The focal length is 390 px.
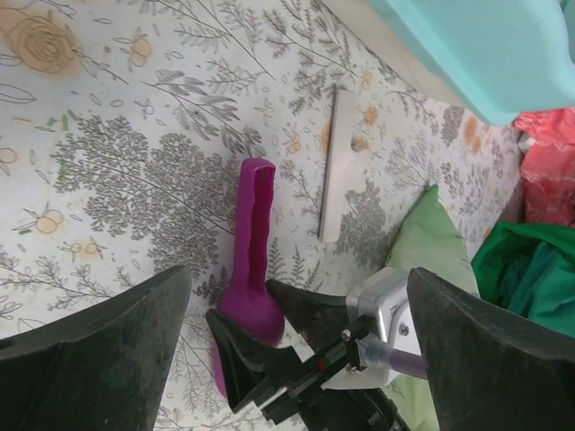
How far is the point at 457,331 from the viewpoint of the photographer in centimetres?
9.7

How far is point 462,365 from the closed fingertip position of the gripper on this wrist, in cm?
7.0

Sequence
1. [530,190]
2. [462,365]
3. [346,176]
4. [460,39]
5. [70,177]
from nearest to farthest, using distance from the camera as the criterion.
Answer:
[462,365], [70,177], [460,39], [346,176], [530,190]

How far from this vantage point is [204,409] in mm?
359

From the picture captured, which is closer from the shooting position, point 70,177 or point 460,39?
point 70,177

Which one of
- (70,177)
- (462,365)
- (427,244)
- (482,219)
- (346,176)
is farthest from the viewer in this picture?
(482,219)

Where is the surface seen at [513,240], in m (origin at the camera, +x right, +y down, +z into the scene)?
(0.443, 0.048, 0.732)

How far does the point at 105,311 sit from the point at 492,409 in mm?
91

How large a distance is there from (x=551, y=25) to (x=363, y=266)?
30.3 centimetres

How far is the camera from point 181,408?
34.1cm

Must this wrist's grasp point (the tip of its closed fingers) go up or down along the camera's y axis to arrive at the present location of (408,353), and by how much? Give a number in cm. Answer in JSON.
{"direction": "down", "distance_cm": 4.6}

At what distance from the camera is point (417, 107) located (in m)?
0.45

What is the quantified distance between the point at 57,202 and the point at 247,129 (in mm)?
140

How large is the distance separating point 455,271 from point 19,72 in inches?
16.57

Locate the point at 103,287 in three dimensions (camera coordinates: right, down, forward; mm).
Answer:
(-124, 49, 265)

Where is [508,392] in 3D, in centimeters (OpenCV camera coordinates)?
(4.3, 3.5, 7.3)

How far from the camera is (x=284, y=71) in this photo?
12.21 inches

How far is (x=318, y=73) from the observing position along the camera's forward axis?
334 mm

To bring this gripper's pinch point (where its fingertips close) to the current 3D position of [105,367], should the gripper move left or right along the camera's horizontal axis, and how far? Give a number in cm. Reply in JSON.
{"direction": "left", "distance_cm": 4.5}

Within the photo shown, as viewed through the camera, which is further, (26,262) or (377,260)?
(377,260)

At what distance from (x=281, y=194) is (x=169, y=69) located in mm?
140

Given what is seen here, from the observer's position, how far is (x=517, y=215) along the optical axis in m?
0.80

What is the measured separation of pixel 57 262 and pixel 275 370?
14.9 centimetres

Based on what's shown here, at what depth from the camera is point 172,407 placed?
334 mm

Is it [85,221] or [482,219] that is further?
[482,219]

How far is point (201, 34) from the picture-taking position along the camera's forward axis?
258mm

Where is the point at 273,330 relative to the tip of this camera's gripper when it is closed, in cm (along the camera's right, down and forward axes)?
(-1.6, 7.5, 17.0)
